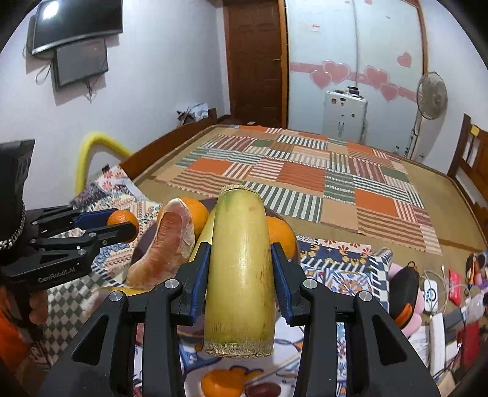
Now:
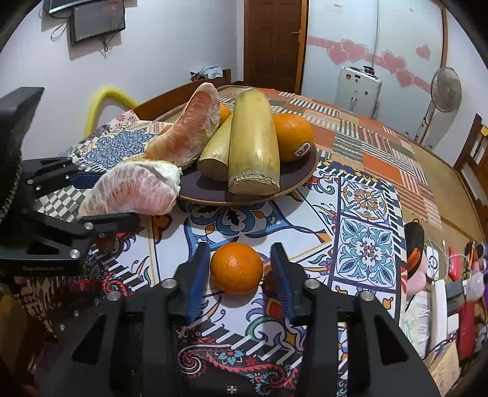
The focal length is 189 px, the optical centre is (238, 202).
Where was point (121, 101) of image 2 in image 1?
[111, 148]
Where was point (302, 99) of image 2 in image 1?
[289, 134]
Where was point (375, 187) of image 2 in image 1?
[363, 271]
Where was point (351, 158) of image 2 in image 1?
[343, 198]
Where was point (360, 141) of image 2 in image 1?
[352, 175]
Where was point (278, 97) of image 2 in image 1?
[265, 135]
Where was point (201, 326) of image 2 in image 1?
out of view
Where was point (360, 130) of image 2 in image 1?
[351, 161]
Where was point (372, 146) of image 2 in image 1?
[364, 179]
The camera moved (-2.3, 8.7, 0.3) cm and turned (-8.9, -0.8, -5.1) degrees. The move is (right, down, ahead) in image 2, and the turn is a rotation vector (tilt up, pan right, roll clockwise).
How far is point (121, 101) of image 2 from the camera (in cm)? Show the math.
Match in image 1: (111, 148)
Lens distortion: too large to triangulate
Depth ≈ 103.6 cm
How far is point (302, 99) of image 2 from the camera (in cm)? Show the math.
Match in image 1: (289, 134)
Lens distortion: too large to triangulate
Depth ≈ 97.7 cm
